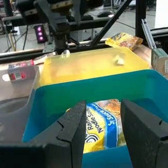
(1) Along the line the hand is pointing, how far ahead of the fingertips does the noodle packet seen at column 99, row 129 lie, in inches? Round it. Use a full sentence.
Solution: Measured along the approach axis, the fingertips are short of the noodle packet seen at column 99, row 129 by 4in.
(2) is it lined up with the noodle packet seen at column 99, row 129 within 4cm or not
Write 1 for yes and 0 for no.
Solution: 0
